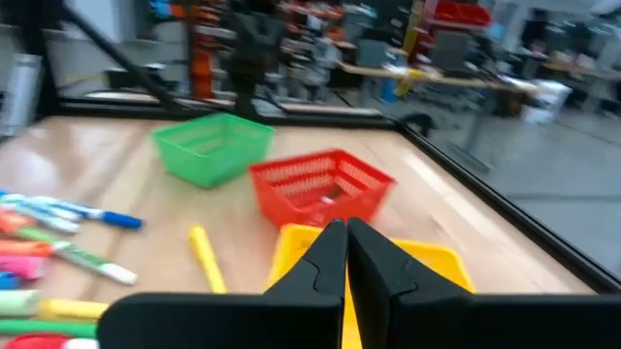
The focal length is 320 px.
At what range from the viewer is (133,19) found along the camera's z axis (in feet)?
12.864

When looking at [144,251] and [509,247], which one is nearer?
[144,251]

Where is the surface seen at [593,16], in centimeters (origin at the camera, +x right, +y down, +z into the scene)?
(344.3, -193.9, 382.4)

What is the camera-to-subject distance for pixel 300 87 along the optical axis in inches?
84.46

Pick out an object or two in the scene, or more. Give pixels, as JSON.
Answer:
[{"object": "yellow basket", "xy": [299, 244]}]

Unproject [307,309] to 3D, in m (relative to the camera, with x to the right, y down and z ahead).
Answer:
(0.000, 0.014, 0.034)

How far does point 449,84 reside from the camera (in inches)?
87.57

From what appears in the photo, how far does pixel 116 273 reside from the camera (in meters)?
0.271

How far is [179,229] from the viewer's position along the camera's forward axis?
34.2 cm

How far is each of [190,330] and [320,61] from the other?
213.4 cm

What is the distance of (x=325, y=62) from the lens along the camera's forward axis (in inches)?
80.14

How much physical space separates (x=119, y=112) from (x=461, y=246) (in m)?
0.636

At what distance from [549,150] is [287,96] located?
2.930 metres

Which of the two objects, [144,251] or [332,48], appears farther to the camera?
[332,48]

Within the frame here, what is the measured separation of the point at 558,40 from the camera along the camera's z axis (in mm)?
3991

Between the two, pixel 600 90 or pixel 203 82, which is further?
pixel 600 90

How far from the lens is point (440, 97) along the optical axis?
12.290 ft

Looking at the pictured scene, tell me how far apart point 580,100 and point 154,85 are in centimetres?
513.9
